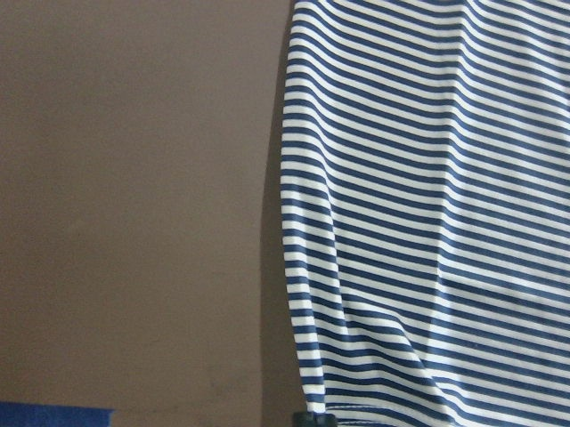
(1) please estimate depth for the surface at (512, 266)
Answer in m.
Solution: That's 0.20 m.
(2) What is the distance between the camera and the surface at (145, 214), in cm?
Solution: The surface at (145, 214) sits about 18 cm away.
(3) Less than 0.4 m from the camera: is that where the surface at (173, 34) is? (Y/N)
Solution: Y.
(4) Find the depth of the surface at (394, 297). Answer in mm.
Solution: The depth is 192 mm.
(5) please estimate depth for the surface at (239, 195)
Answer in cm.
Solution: Its depth is about 19 cm.
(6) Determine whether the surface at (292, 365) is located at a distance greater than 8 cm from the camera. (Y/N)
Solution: Y.
